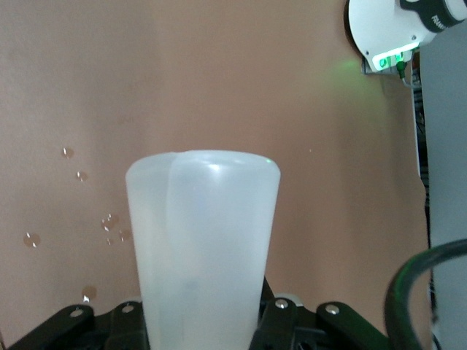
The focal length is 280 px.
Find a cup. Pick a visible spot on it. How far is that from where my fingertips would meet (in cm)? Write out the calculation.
Where the fingertips would meet: pixel (216, 278), depth ≈ 16.4 cm
Cup: pixel (203, 204), depth ≈ 10.8 cm
Forward = object depth − fingertip depth = 10.8 − 16.4 = -5.6 cm
Right of the fingertips ≈ -0.1 cm
Down from the fingertips ≈ -4.9 cm
Distance = √(forward² + right² + down²) = √((-5.6)² + (-0.1)² + (-4.9)²) = 7.4 cm
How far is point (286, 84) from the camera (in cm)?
44.2
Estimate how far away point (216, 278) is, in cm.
10.7
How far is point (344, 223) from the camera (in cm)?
52.5
